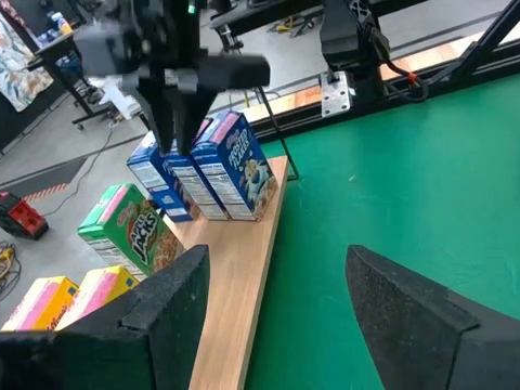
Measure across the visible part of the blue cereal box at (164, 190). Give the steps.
Real size: about 12.2 cm
Edges: (139, 146), (182, 220)
Size in pixels = sqrt((182 - 139)^2 + (220 - 146)^2) = 86 px
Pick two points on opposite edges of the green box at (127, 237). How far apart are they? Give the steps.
Real size: about 8.1 cm
Edges: (105, 261), (154, 210)
Size in pixels = sqrt((154 - 105)^2 + (261 - 210)^2) = 71 px
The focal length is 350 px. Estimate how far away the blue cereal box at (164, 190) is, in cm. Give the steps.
Depth = focal length * real size / size in pixels = 350 * 12.2 / 86 = 49.7 cm
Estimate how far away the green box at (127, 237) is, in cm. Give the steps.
Depth = focal length * real size / size in pixels = 350 * 8.1 / 71 = 39.9 cm
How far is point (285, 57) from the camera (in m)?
3.305
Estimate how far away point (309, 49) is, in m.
3.235
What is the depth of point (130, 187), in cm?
40.6
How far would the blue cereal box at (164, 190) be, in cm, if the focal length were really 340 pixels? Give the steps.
Depth = focal length * real size / size in pixels = 340 * 12.2 / 86 = 48.2 cm
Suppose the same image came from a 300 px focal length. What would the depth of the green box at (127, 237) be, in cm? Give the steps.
Depth = focal length * real size / size in pixels = 300 * 8.1 / 71 = 34.2 cm
